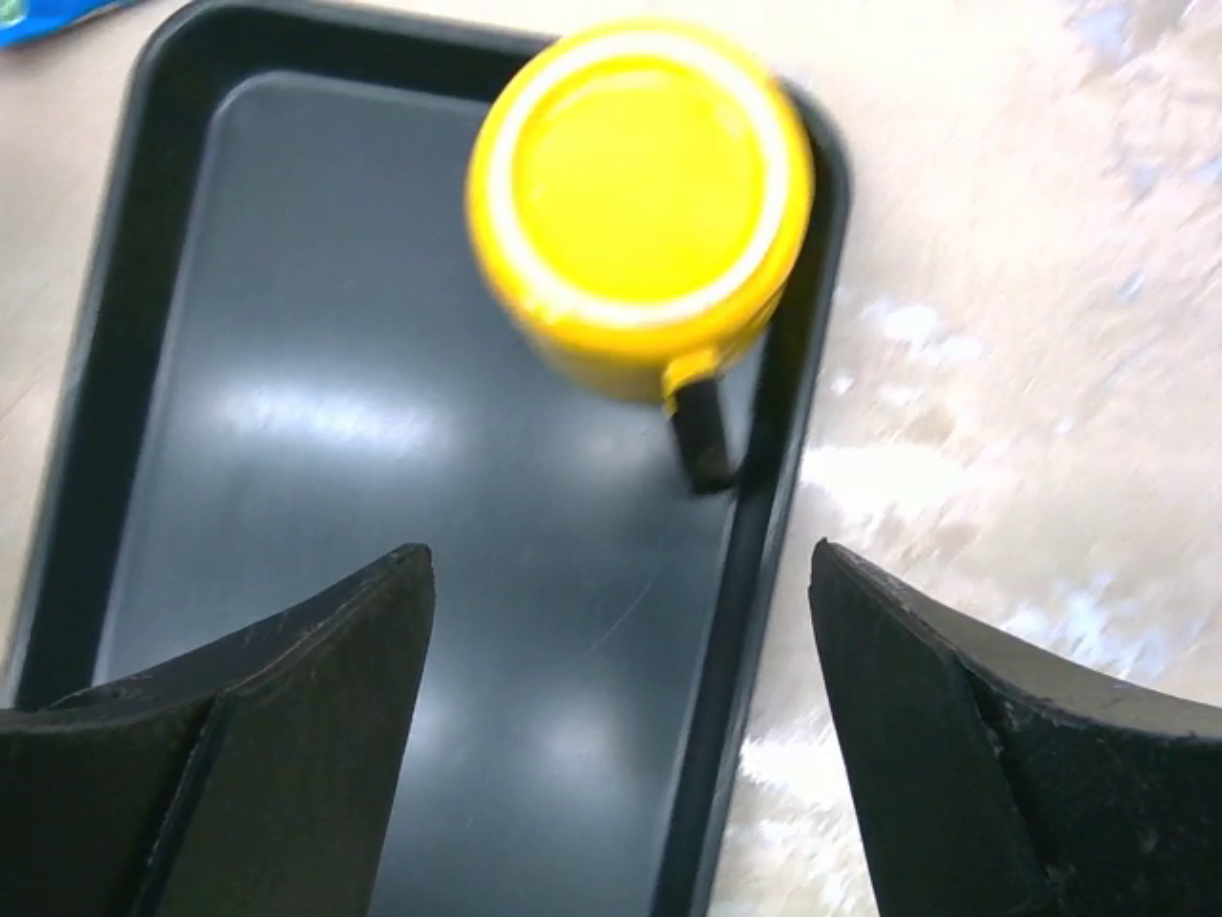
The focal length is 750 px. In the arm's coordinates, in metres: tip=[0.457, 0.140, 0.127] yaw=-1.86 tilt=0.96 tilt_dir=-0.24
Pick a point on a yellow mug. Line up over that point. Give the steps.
Yellow mug: at (642, 172)
Going straight down, the gripper lands at: (645, 548)
Offset right in the picture ≈ 0.004 m
Offset up in the picture ≈ 0.090 m
Picture right, in the arm's axes = (cos(yaw), sin(yaw)) = (cos(-1.86), sin(-1.86)) = (-0.285, -0.958)
Picture up, in the arm's axes = (-sin(yaw), cos(yaw)) = (0.958, -0.285)
Move = offset right × picture right + offset up × picture up = 0.004 × (-0.285, -0.958) + 0.090 × (0.958, -0.285) = (0.085, -0.029) m
Target = tip + move = (0.457, 0.140) + (0.085, -0.029) = (0.542, 0.111) m
Length of the move = √(0.085² + (-0.029)²) = 0.090 m
Lined up to begin with (within 0.02 m)? 0.090 ≥ 0.02, so no
